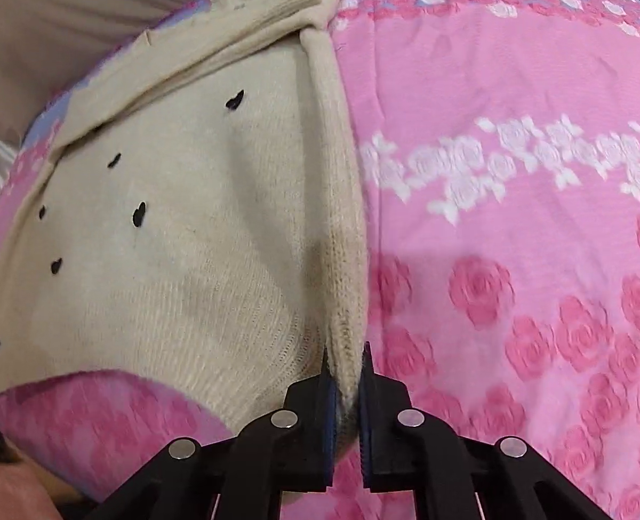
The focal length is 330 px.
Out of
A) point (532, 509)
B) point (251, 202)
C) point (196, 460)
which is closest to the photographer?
point (532, 509)

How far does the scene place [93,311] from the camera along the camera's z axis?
228mm

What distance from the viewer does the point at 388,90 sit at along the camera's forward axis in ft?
0.76

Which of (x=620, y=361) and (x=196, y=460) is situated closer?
(x=196, y=460)

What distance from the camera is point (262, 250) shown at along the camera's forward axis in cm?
19.6

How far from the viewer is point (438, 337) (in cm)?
16.0

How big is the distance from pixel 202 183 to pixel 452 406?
224 millimetres

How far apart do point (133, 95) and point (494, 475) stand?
18.24 inches

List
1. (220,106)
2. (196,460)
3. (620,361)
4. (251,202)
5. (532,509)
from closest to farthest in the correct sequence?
(532,509) → (196,460) → (620,361) → (251,202) → (220,106)

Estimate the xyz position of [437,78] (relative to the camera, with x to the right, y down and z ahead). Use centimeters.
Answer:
(9.0, -14.7, 22.3)

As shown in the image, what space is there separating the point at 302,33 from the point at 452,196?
22.8 cm

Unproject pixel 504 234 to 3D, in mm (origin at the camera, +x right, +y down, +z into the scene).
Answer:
(105, -16, 168)

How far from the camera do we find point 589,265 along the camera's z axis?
145 mm

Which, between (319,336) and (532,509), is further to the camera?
(319,336)

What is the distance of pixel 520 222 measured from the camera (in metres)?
0.17

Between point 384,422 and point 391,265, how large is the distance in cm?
11.4

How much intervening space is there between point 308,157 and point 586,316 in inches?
7.74

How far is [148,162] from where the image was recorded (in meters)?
0.28

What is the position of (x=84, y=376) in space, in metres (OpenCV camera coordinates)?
(-0.214, 0.100, 0.225)

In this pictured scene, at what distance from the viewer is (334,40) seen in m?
0.28

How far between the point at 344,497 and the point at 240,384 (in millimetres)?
81

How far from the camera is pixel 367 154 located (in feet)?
0.70

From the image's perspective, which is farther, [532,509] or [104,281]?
[104,281]
